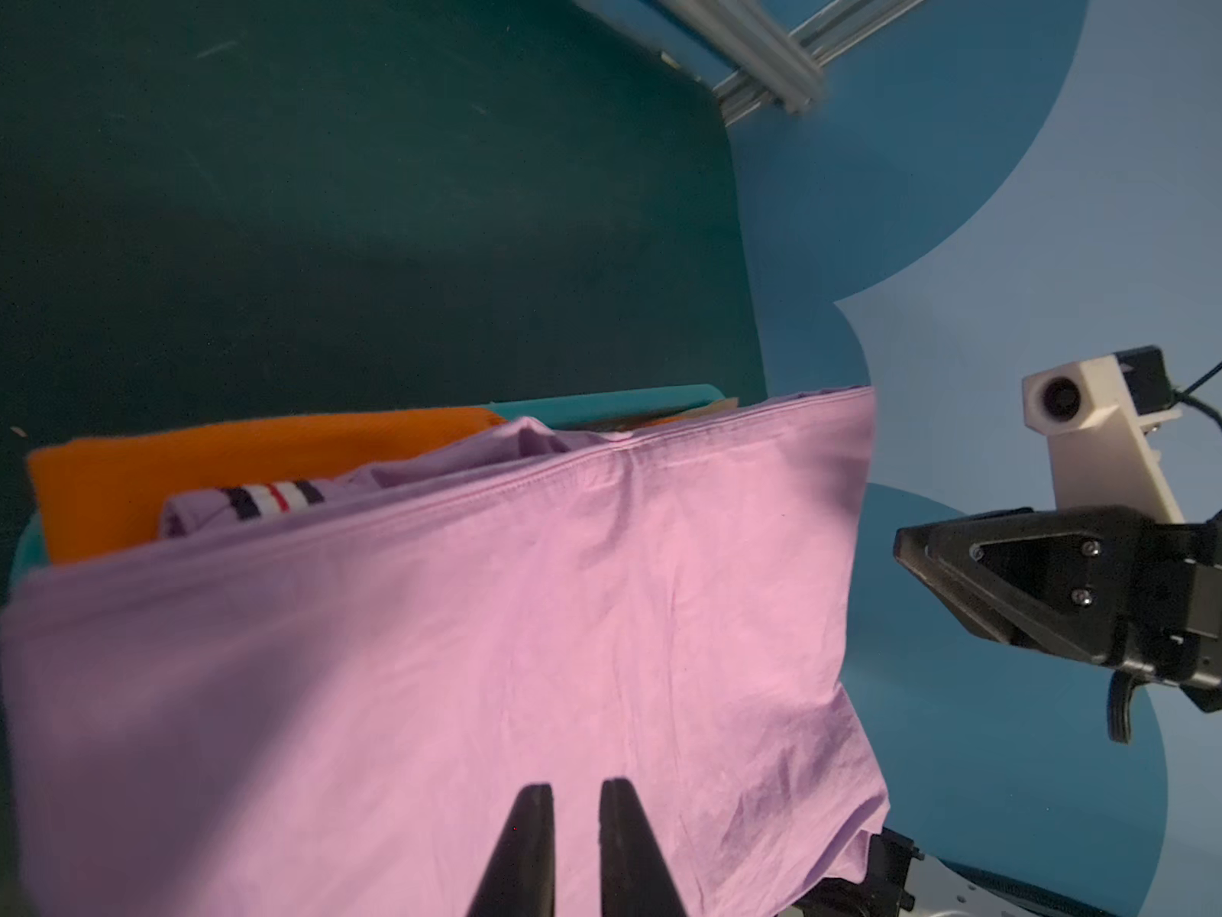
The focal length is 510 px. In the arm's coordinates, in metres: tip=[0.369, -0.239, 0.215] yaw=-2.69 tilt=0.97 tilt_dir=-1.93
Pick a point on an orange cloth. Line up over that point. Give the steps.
Orange cloth: at (104, 482)
Where the gripper would land: (407, 698)
Gap right in the picture ≈ -0.065 m
Gap up in the picture ≈ 0.052 m
Picture right, in the arm's axes = (cos(yaw), sin(yaw)) = (cos(-2.69), sin(-2.69)) = (-0.900, -0.436)
Picture up, in the arm's axes = (-sin(yaw), cos(yaw)) = (0.436, -0.900)
Move = gap right * picture right + gap up * picture up = -0.065 * (-0.900, -0.436) + 0.052 * (0.436, -0.900) = (0.081, -0.018) m
Target = tip + move = (0.369, -0.239) + (0.081, -0.018) = (0.450, -0.257) m
Length of the move = sqrt(0.081^2 + (-0.018)^2) = 0.083 m
Lined up to begin with (within 0.02 m)? 0.083 >= 0.02, so no
